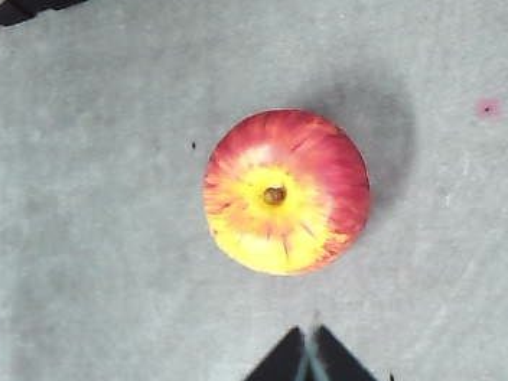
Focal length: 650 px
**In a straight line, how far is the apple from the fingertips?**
14.5 cm

